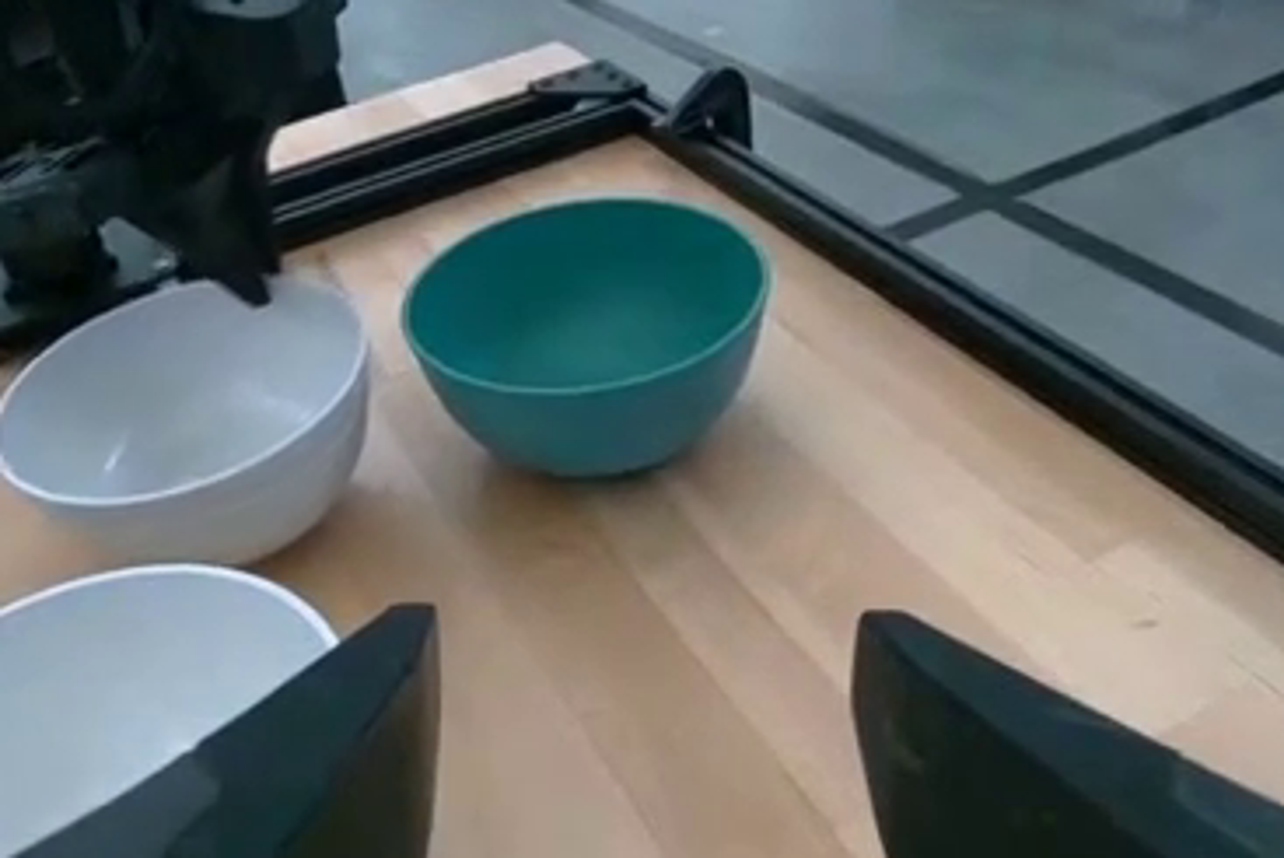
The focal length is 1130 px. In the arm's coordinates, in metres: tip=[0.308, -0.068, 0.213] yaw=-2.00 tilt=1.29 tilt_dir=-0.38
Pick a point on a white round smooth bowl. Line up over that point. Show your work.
White round smooth bowl: at (176, 432)
Spot straight below the gripper: below the picture
Gap right in the picture: about -0.210 m
Gap up in the picture: about 0.342 m
Picture right, in the arm's axes = (cos(yaw), sin(yaw)) = (cos(-2.00), sin(-2.00)) = (-0.416, -0.909)
Picture up, in the arm's axes = (-sin(yaw), cos(yaw)) = (0.909, -0.416)
Move = gap right * picture right + gap up * picture up = -0.210 * (-0.416, -0.909) + 0.342 * (0.909, -0.416) = (0.398, 0.049) m
Target = tip + move = (0.308, -0.068) + (0.398, 0.049) = (0.706, -0.019) m
Length of the move = sqrt(0.398^2 + 0.049^2) = 0.401 m
Lined up before the move (within 0.02 m)? 0.401 >= 0.02, so no
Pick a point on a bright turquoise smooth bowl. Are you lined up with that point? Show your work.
Bright turquoise smooth bowl: at (589, 309)
Spot straight below the gripper: below the picture
Gap right in the picture: about -0.022 m
Gap up in the picture: about 0.400 m
Picture right, in the arm's axes = (cos(yaw), sin(yaw)) = (cos(-2.00), sin(-2.00)) = (-0.416, -0.909)
Picture up, in the arm's axes = (-sin(yaw), cos(yaw)) = (0.909, -0.416)
Move = gap right * picture right + gap up * picture up = -0.022 * (-0.416, -0.909) + 0.400 * (0.909, -0.416) = (0.373, -0.146) m
Target = tip + move = (0.308, -0.068) + (0.373, -0.146) = (0.681, -0.214) m
Length of the move = sqrt(0.373^2 + (-0.146)^2) = 0.401 m
Lined up (within 0.02 m)? 0.401 >= 0.02, so no
